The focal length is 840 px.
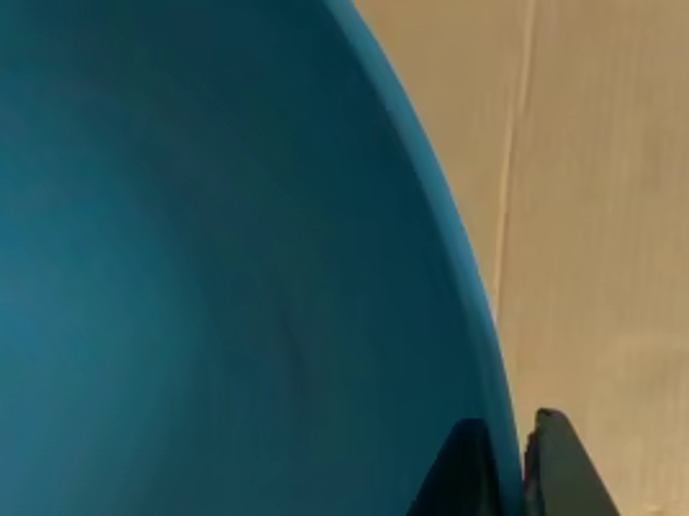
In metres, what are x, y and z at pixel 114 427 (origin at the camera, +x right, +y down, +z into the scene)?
(-0.035, 0.026, 0.143)

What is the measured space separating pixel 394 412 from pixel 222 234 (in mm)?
37

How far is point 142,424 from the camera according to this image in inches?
5.56

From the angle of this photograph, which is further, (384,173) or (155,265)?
(155,265)

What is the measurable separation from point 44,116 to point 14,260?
0.076 ft

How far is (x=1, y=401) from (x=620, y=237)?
325mm

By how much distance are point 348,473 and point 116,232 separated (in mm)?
51

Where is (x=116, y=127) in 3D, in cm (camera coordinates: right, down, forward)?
(-3.3, -2.0, 13.1)

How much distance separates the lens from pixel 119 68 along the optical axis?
0.128m

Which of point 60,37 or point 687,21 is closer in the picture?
point 60,37

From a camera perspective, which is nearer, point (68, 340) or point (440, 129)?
point (68, 340)

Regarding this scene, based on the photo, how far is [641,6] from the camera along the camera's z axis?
1.281ft

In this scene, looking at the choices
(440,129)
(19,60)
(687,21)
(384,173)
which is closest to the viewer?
(384,173)

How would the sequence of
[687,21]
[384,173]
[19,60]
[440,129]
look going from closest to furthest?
1. [384,173]
2. [19,60]
3. [687,21]
4. [440,129]

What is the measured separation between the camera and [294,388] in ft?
0.423

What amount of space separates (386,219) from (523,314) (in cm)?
33.6

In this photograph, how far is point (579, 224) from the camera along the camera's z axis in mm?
416

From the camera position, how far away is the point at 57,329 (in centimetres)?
14.1

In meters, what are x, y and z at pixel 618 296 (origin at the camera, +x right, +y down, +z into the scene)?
(0.138, 0.020, 0.409)

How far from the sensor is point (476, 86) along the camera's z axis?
1.434ft

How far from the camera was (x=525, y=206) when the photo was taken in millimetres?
430

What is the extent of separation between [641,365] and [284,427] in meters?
0.318

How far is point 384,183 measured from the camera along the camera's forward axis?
0.112m
